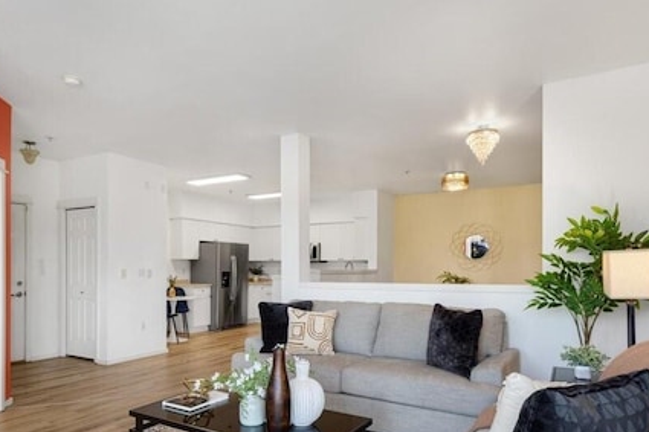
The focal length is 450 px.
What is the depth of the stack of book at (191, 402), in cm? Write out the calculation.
Edge pixels: (162, 407), (229, 397)
True span ≈ 37.0 cm
Apparent span = sqrt((229 - 162)^2 + (407 - 397)^2) = 68 px
Depth = focal length * true span / apparent span = 450 * 37.0 / 68 = 244.9 cm
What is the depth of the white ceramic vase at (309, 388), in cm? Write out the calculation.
Edge pixels: (303, 357), (304, 428)
True span ≈ 33.7 cm
Apparent span = sqrt((304 - 303)^2 + (428 - 357)^2) = 71 px
Depth = focal length * true span / apparent span = 450 * 33.7 / 71 = 213.6 cm
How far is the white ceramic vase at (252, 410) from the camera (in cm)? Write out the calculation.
Edge pixels: (251, 394), (251, 427)
True span ≈ 16.0 cm
Apparent span = 427 - 394 = 33 px
Depth = focal length * true span / apparent span = 450 * 16.0 / 33 = 218.2 cm
